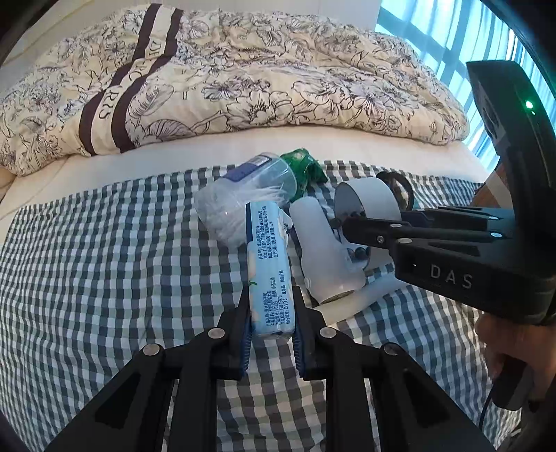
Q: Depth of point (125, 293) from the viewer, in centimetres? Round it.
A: roughly 17 centimetres
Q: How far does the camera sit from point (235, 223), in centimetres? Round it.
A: roughly 17 centimetres
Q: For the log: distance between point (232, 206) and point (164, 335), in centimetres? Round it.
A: roughly 12 centimetres
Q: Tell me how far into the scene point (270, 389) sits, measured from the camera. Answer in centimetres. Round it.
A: roughly 13 centimetres
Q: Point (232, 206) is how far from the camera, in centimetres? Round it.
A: roughly 17 centimetres
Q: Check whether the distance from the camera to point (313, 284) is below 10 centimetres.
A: no
